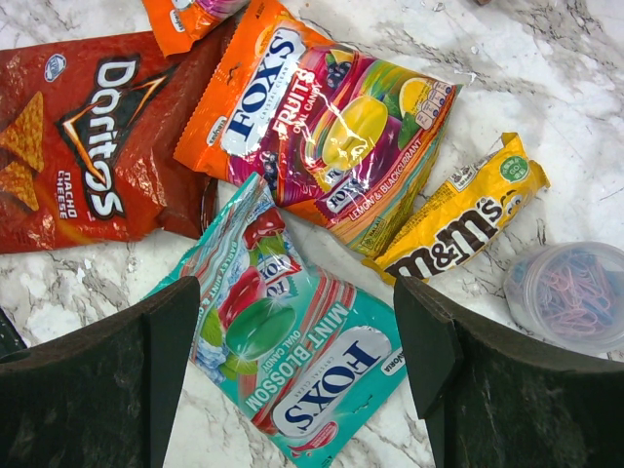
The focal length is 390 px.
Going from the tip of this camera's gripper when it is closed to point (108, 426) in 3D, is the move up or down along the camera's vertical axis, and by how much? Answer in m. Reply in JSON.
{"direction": "down", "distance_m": 0.022}

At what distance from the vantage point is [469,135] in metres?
0.268

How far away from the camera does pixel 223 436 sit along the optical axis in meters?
0.280

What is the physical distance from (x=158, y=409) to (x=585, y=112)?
304mm

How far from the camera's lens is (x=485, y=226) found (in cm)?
22.9

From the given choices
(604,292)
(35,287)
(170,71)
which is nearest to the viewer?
(604,292)

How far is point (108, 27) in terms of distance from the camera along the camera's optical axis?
1.042 feet

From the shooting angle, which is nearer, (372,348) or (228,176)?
(372,348)

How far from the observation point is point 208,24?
0.276 m

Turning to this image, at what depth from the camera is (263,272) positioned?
23.4 centimetres

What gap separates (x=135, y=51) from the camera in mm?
292

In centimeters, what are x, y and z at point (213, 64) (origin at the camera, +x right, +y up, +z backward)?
(-7.5, 12.8, -28.5)

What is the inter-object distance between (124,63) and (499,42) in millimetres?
277

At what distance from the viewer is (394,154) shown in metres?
0.245

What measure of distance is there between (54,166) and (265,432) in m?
0.250

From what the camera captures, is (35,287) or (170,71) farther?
(35,287)

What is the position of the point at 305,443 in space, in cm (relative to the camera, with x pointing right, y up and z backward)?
(-0.6, -14.0, -25.8)

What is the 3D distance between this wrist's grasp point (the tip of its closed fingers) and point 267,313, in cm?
9.3

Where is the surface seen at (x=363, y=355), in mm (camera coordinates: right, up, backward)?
(30, -73, -235)

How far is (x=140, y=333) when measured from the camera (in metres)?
0.097

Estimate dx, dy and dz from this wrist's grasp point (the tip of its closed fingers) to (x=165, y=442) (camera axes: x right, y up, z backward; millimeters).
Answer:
(-37, -43, 36)

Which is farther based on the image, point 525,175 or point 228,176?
point 228,176

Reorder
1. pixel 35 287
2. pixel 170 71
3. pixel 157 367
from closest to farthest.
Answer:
1. pixel 157 367
2. pixel 170 71
3. pixel 35 287

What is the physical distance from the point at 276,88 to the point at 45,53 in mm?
210

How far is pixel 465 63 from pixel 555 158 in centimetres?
9.1

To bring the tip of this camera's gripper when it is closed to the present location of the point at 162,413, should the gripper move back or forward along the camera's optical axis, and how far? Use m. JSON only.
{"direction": "back", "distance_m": 0.039}

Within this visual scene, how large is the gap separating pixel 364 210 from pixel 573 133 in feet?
0.508
